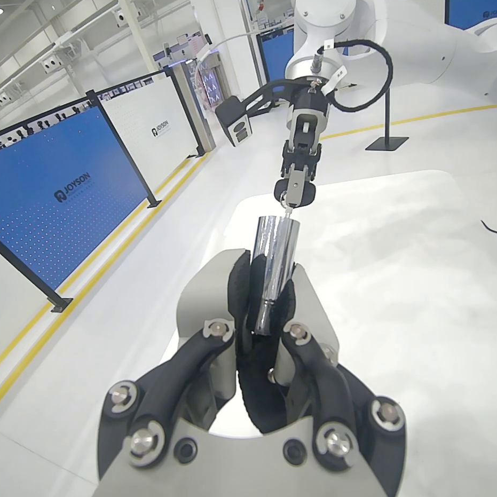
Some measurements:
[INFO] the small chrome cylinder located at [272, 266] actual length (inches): 2
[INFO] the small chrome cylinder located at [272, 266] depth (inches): 4
